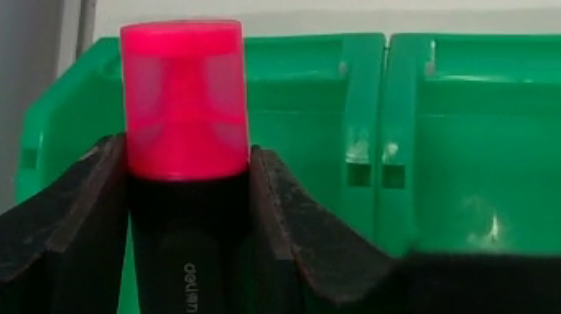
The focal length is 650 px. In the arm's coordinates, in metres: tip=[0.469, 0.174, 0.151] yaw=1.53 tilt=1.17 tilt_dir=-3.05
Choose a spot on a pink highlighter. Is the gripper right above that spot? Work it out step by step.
Pink highlighter: pixel (183, 120)
Spot straight below the gripper: (187, 161)
Offset right in the picture: about 0.005 m
Offset up in the picture: about 0.005 m
Picture right, in the arm's axes = (cos(yaw), sin(yaw)) = (cos(1.53), sin(1.53)) = (0.041, 0.999)
Picture up, in the arm's axes = (-sin(yaw), cos(yaw)) = (-0.999, 0.041)
Move = offset right * picture right + offset up * picture up = 0.005 * (0.041, 0.999) + 0.005 * (-0.999, 0.041) = (-0.005, 0.005) m
New position = tip + move = (0.469, 0.174) + (-0.005, 0.005) = (0.464, 0.179) m
Distance to move = sqrt((-0.005)^2 + 0.005^2) = 0.007 m
Lined up (within 0.02 m)? 0.007 < 0.02, so yes
